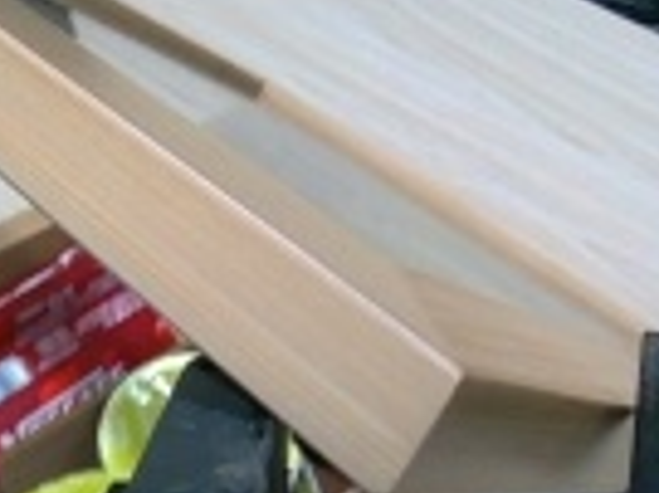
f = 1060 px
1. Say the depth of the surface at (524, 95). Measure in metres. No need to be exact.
0.53 metres.
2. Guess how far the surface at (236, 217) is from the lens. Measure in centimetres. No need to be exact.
9 centimetres.
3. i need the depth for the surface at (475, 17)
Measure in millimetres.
589 millimetres.
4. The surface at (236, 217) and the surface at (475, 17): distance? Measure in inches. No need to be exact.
21 inches.
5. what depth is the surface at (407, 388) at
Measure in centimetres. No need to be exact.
8 centimetres.
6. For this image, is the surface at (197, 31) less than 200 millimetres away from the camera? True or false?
False.
